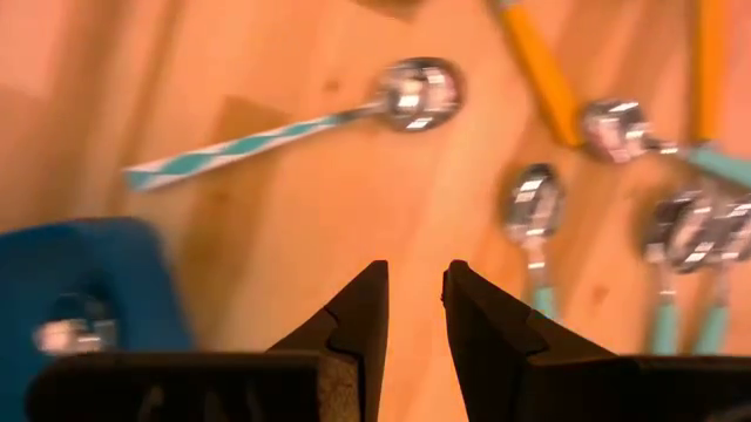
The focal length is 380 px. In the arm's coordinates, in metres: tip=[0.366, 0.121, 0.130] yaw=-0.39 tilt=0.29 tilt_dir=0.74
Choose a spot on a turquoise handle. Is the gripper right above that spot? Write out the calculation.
Turquoise handle: at (716, 335)
Where the gripper would land: (369, 222)
Gap right in the picture ≈ 0.265 m
Gap up in the picture ≈ -0.090 m
Picture right, in the arm's axes = (cos(yaw), sin(yaw)) = (cos(-0.39), sin(-0.39)) = (0.925, -0.380)
Picture up, in the arm's axes = (-sin(yaw), cos(yaw)) = (0.380, 0.925)
Move = gap right × picture right + gap up × picture up = 0.265 × (0.925, -0.380) + (-0.090) × (0.380, 0.925) = (0.211, -0.184) m
Target = tip + move = (0.366, 0.121) + (0.211, -0.184) = (0.577, -0.063) m
Distance to move = √(0.211² + (-0.184)²) = 0.280 m
Lined up (within 0.02 m)? 0.280 ≥ 0.02, so no
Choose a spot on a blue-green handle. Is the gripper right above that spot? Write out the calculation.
Blue-green handle: at (729, 168)
Where the gripper would land: (369, 222)
Gap right in the picture ≈ 0.247 m
Gap up in the picture ≈ 0.036 m
Picture right, in the arm's axes = (cos(yaw), sin(yaw)) = (cos(-0.39), sin(-0.39)) = (0.925, -0.380)
Picture up, in the arm's axes = (-sin(yaw), cos(yaw)) = (0.380, 0.925)
Move = gap right × picture right + gap up × picture up = 0.247 × (0.925, -0.380) + 0.036 × (0.380, 0.925) = (0.242, -0.061) m
Target = tip + move = (0.366, 0.121) + (0.242, -0.061) = (0.608, 0.060) m
Distance to move = √(0.242² + (-0.061)²) = 0.250 m
Lined up (within 0.02 m)? 0.250 ≥ 0.02, so no
